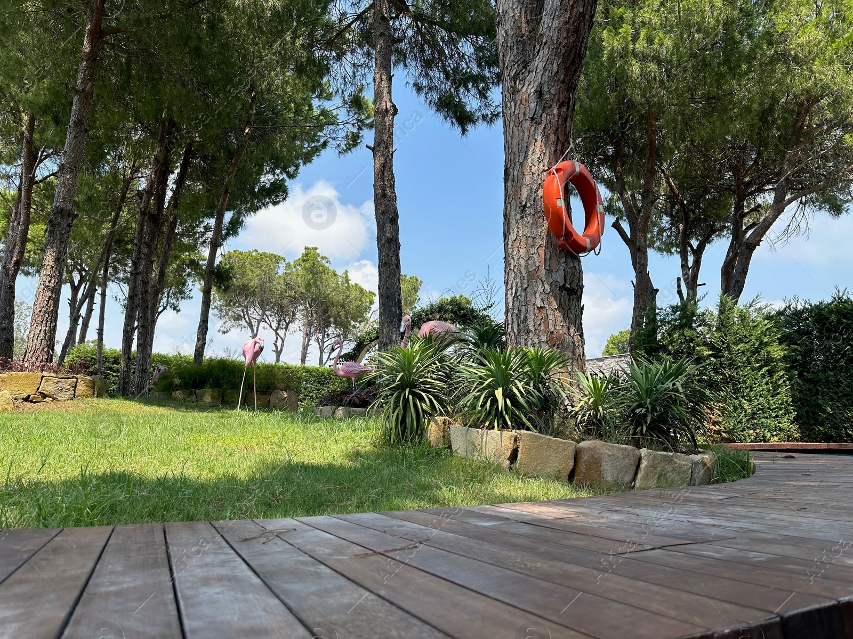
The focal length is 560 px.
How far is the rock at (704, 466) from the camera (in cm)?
341.4
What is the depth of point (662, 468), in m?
3.346
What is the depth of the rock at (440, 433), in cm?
440.2
